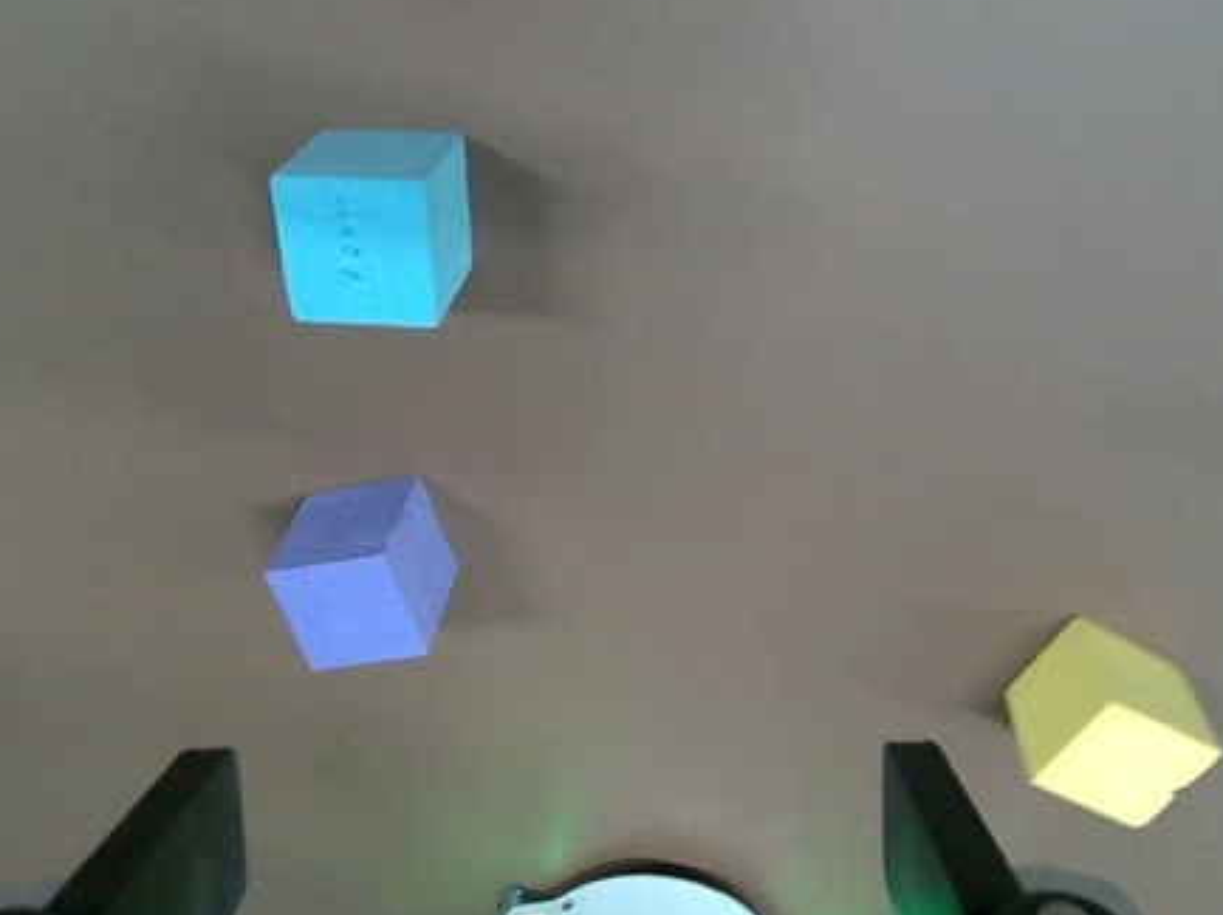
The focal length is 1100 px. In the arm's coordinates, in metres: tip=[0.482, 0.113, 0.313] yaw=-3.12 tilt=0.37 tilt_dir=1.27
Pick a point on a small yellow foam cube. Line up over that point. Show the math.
Small yellow foam cube: pixel (1111, 721)
Where the gripper would land: (692, 166)
Error right in the picture ≈ 0.193 m
Error up in the picture ≈ -0.235 m
Picture right, in the arm's axes = (cos(yaw), sin(yaw)) = (cos(-3.12), sin(-3.12)) = (-1.000, -0.022)
Picture up, in the arm's axes = (-sin(yaw), cos(yaw)) = (0.022, -1.000)
Move = error right × picture right + error up × picture up = 0.193 × (-1.000, -0.022) + (-0.235) × (0.022, -1.000) = (-0.198, 0.231) m
Goal = tip + move = (0.482, 0.113) + (-0.198, 0.231) = (0.284, 0.344) m
Length of the move = √((-0.198)² + 0.231²) = 0.304 m
Lined up before moving (within 0.02 m)? 0.304 ≥ 0.02, so no
